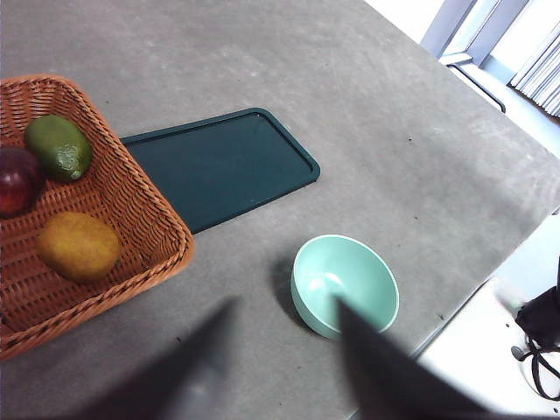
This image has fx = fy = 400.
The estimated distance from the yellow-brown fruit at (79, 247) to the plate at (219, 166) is 22.7 cm.
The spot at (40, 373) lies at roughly 32.8 cm from the camera.
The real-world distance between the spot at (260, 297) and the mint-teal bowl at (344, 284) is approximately 10.2 cm.
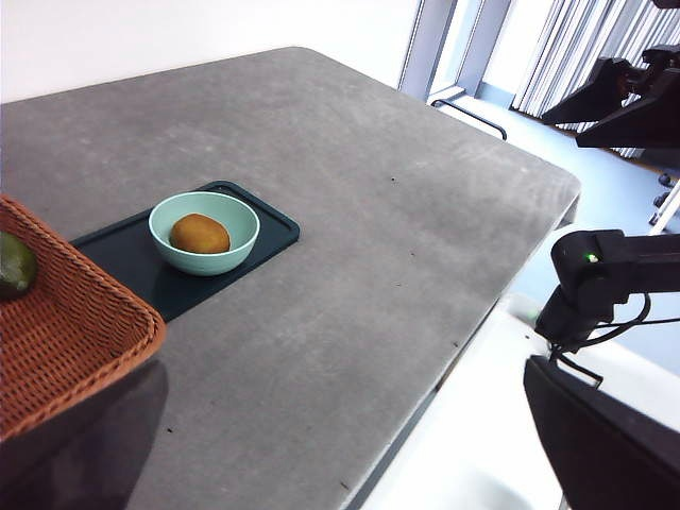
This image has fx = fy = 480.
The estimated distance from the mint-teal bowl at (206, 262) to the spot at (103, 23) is 56.6 cm.
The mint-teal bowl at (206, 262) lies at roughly 52.2 cm from the camera.
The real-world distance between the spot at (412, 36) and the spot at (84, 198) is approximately 168.1 cm.
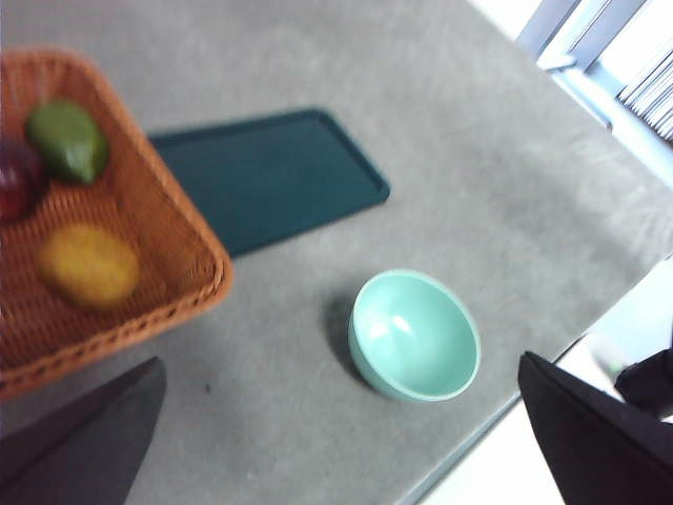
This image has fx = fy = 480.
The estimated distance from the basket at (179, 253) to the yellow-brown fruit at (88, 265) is 6.9 cm.
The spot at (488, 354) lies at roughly 49.8 cm from the camera.
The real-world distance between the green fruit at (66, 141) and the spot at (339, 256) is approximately 26.1 cm.
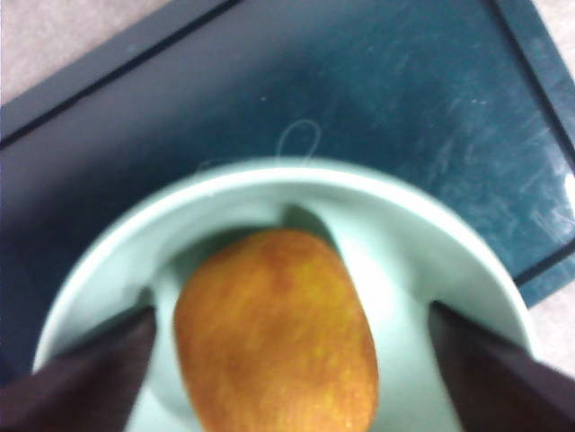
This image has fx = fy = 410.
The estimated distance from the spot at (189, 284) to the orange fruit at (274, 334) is 2.8 cm.
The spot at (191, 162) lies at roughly 14.9 cm from the camera.
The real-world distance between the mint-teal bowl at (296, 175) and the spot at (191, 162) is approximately 4.6 cm.
